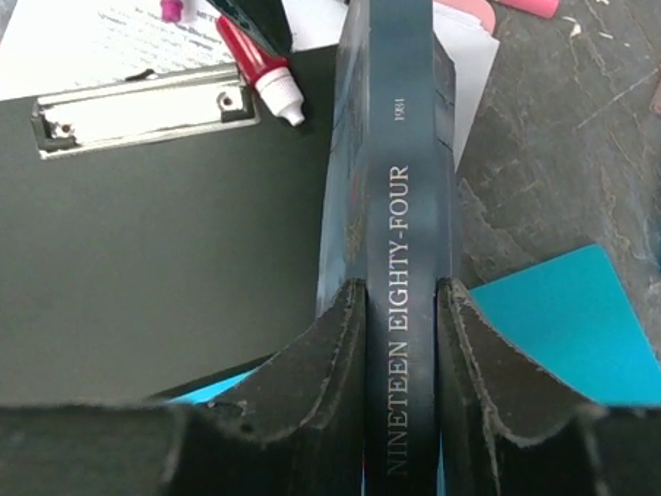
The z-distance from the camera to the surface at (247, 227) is 302 millimeters.
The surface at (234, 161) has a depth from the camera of 303 millimeters.
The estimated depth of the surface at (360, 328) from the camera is 114 millimeters.
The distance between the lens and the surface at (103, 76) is 305 millimeters.
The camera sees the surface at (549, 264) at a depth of 301 millimeters.
